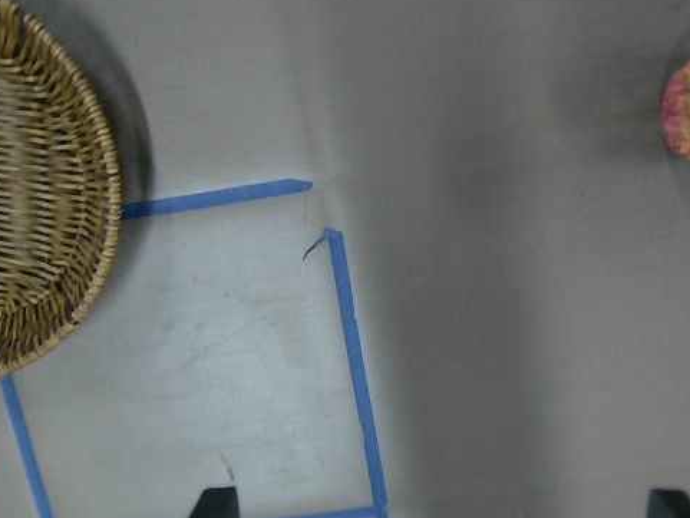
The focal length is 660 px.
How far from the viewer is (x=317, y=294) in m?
0.444

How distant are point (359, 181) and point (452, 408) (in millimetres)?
168

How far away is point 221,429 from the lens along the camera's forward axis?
18.23 inches

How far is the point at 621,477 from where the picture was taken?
0.456m

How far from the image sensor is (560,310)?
0.438m

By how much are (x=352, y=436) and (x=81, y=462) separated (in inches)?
7.58

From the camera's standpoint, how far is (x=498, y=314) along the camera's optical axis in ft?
1.445

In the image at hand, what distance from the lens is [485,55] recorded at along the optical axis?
1.357 ft

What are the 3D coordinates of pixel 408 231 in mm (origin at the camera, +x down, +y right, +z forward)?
(-18, 41, 434)

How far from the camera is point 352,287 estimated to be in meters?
0.442

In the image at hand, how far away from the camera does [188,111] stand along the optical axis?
427 millimetres

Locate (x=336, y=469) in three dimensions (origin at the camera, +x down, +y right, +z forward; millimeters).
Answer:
(149, -6, 464)

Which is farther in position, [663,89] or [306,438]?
[306,438]

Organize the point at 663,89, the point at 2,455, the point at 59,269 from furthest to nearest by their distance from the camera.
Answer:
the point at 2,455 → the point at 59,269 → the point at 663,89

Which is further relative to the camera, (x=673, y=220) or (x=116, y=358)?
(x=116, y=358)

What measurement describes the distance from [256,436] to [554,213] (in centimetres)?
25.4

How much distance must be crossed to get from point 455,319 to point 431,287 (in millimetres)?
27

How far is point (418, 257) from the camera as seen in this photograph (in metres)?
0.437

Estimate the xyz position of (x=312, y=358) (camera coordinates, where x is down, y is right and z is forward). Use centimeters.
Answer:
(6.8, -2.2, 45.1)

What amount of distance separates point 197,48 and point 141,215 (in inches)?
4.41

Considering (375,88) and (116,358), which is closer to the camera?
(375,88)

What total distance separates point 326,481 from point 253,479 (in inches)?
2.04

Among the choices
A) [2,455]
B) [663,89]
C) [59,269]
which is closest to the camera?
[663,89]
